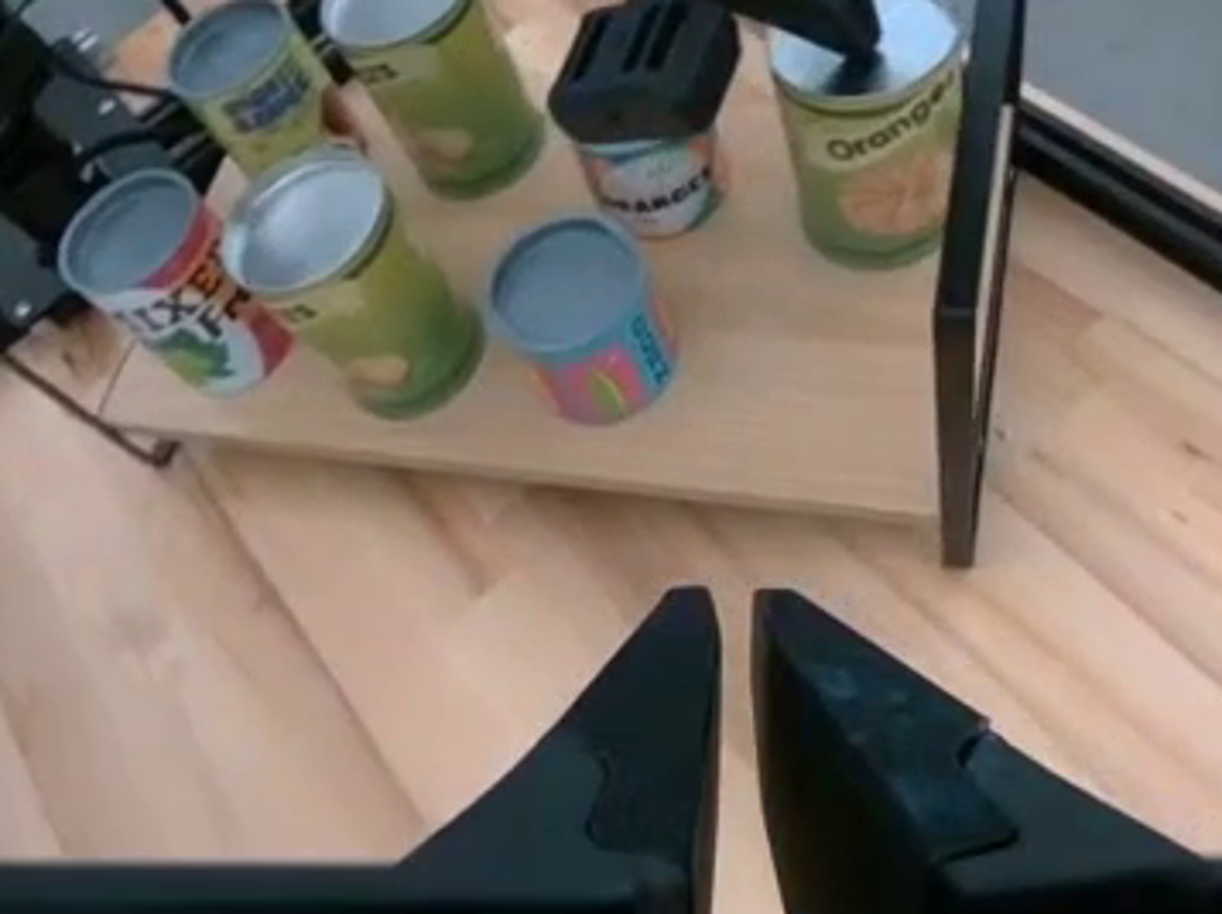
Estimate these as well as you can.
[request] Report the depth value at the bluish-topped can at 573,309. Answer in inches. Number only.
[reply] 16.8
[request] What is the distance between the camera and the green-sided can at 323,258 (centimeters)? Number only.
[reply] 41.1
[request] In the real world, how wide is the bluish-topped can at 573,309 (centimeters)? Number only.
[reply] 5.4
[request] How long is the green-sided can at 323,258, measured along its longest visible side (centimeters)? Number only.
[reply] 11.5
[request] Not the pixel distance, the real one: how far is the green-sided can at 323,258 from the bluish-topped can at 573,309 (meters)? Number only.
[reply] 0.094
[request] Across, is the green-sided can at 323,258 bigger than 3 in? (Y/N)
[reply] N
